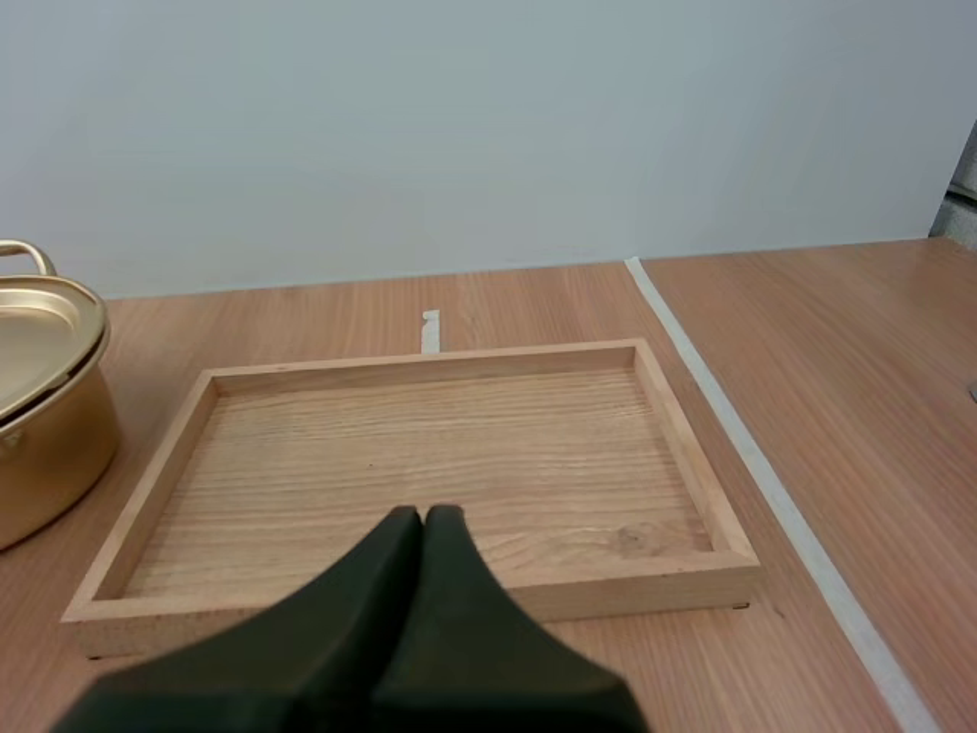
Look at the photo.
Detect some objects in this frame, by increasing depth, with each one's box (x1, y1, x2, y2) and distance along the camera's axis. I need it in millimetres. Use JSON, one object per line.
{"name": "gold metal pot", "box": [0, 240, 119, 548], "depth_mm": 264}
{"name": "wooden tray", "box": [63, 341, 760, 657], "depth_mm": 282}

